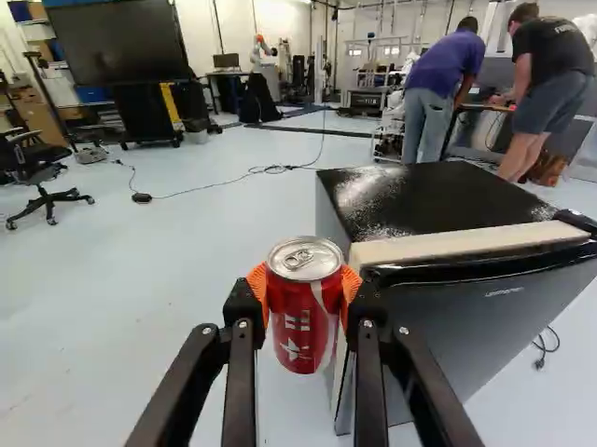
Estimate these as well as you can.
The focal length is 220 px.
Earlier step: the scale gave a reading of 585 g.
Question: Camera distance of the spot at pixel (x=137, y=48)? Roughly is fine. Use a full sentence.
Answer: The estimated depth of the spot at pixel (x=137, y=48) from the camera is 2.8 meters.

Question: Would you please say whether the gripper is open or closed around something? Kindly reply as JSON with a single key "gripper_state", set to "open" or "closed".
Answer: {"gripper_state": "closed"}

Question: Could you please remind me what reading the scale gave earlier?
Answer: 585 g

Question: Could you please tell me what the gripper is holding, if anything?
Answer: A red drink can

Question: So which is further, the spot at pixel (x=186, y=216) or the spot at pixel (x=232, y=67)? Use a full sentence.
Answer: Of the spot at pixel (x=186, y=216) and the spot at pixel (x=232, y=67), the more remote from the camera is the spot at pixel (x=232, y=67).

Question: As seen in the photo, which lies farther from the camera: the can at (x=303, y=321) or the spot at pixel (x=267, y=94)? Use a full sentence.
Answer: Of the can at (x=303, y=321) and the spot at pixel (x=267, y=94), the more remote from the camera is the spot at pixel (x=267, y=94).

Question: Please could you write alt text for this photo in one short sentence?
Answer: A gripper holds a red drink can beside a small black fridge in a lab-like room where two people are working.

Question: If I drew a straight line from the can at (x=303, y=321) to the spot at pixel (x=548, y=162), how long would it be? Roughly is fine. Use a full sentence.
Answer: The direct distance between the can at (x=303, y=321) and the spot at pixel (x=548, y=162) works out to 3.5 meters.

